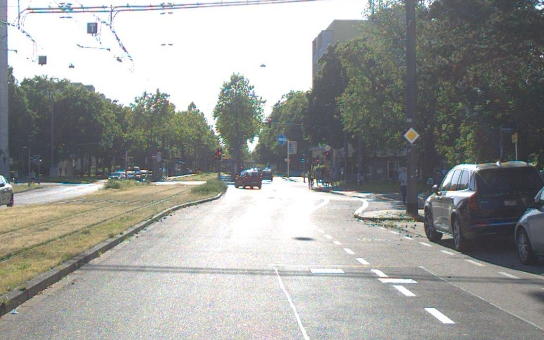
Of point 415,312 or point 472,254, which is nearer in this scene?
point 415,312

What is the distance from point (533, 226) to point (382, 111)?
134 ft

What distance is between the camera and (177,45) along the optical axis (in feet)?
97.7

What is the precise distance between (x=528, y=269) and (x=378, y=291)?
13.6ft

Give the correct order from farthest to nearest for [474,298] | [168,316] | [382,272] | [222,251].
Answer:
[222,251]
[382,272]
[474,298]
[168,316]

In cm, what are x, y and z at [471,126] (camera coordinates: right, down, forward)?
(1450, -303, 6225)

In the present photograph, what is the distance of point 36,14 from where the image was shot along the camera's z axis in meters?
29.8

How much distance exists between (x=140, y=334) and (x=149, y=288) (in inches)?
125

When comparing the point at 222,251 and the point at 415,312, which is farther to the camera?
the point at 222,251

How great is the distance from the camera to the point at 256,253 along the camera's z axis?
16.1m

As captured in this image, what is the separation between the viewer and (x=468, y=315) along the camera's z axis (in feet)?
29.7

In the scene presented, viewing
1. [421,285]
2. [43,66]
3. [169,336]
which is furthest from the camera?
[43,66]

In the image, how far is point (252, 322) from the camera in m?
8.62

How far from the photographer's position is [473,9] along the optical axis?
29.6 metres

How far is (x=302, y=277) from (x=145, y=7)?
19.0 meters

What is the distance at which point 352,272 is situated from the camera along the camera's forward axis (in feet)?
43.2

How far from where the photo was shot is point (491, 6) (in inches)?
1168

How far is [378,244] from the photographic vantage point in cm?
1875

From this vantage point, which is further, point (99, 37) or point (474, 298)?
point (99, 37)

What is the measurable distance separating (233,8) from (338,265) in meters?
17.2

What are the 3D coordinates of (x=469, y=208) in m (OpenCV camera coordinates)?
(3.97, 0.73, 17.19)

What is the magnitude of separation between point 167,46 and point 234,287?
64.3 ft

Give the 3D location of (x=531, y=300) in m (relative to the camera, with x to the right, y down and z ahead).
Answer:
(3.16, 1.51, 10.43)
